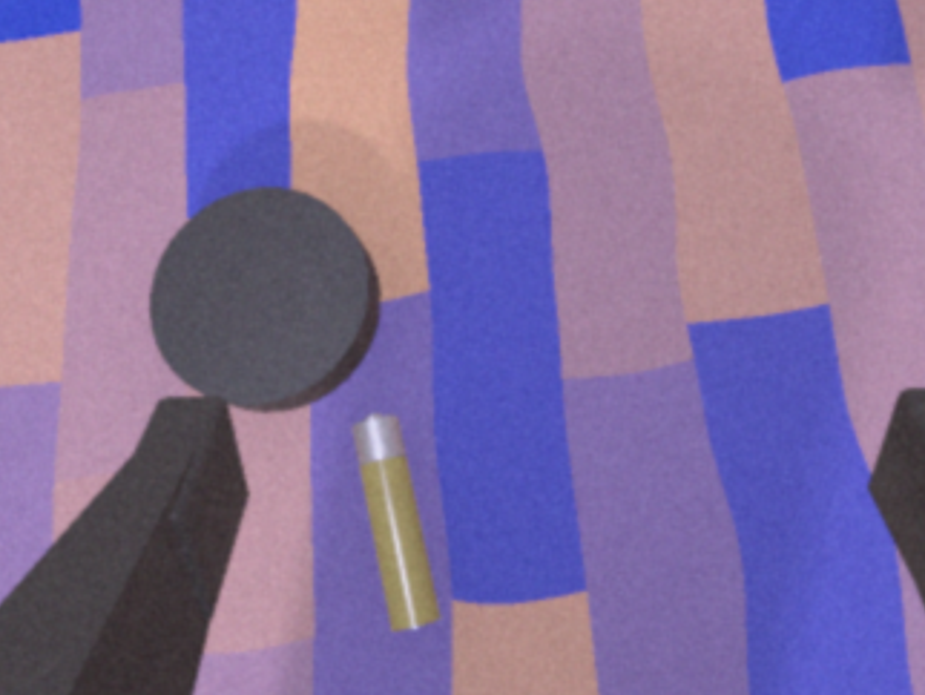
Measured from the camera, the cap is 192 millimeters away.
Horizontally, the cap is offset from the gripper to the left.
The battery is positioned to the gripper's left.
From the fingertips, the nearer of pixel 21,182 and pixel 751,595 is pixel 751,595.
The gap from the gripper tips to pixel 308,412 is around 90 millimeters.
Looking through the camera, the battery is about 179 millimeters away.
